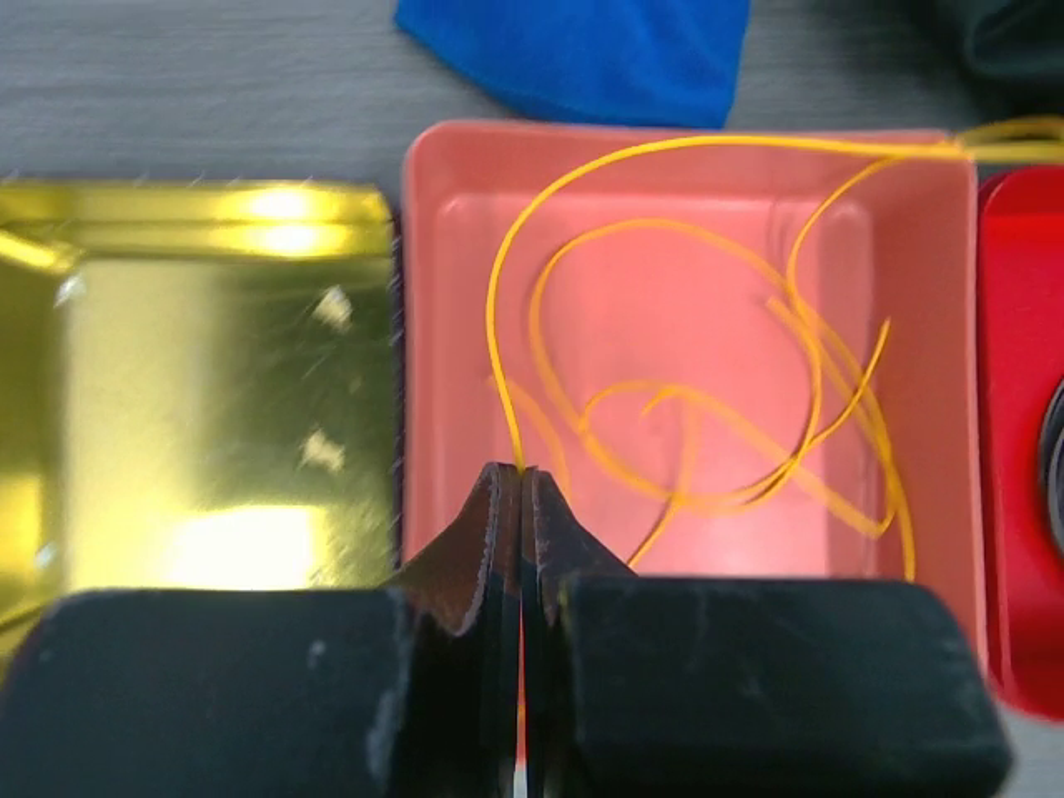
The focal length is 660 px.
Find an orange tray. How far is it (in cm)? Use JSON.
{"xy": [644, 303], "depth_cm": 26.2}
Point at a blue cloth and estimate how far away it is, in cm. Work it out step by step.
Position in the image: (610, 62)
Edge pixels: (448, 64), (738, 64)
Size in the image = 738 − 448 = 290 px
Actual size ≈ 11.3 cm
Distance from the camera = focal length × actual size / size in the image = 660 × 11.3 / 290 = 25.7 cm
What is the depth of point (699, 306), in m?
0.263
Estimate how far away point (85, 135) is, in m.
0.255
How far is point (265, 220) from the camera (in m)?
0.234
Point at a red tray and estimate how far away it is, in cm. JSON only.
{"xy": [1021, 231], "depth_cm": 26.8}
